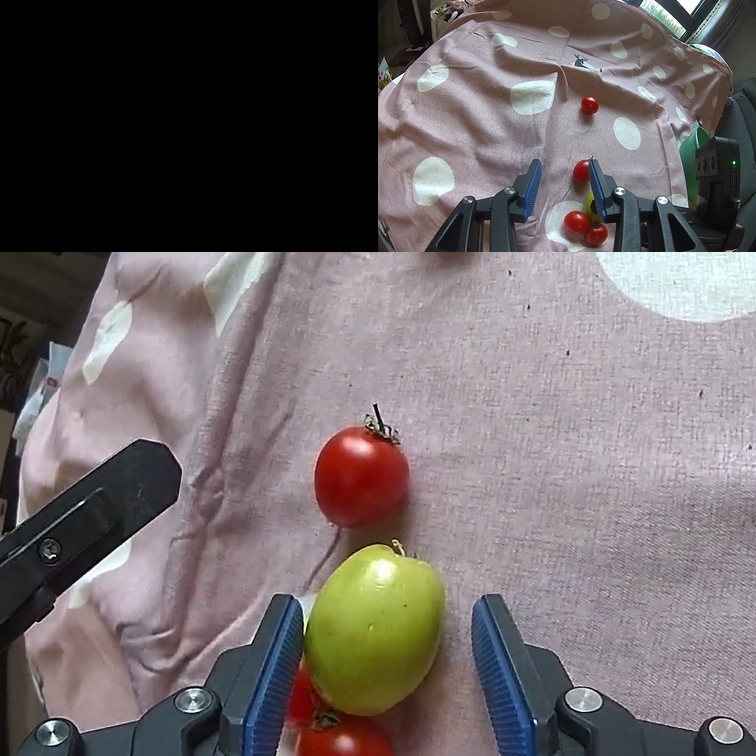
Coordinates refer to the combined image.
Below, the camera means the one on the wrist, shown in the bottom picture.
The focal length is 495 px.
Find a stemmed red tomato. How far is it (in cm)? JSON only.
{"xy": [360, 476], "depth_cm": 13.8}
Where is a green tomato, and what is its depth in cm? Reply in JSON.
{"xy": [374, 634], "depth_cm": 11.3}
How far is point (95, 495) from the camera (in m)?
0.098
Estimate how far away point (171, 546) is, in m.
0.161
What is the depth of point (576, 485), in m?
0.122
